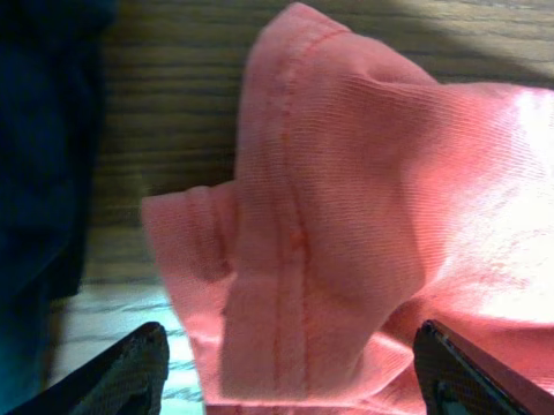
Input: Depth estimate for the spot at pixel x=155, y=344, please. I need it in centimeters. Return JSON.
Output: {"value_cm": 8.8}
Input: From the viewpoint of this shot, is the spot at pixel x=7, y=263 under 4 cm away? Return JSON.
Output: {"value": false}
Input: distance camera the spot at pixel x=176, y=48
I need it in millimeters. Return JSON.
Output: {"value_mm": 117}
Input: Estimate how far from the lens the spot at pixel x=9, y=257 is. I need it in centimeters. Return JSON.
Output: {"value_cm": 8.5}
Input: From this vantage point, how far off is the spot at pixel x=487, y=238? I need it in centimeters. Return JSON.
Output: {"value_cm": 11.2}
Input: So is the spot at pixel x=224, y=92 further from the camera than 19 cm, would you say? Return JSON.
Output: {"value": false}
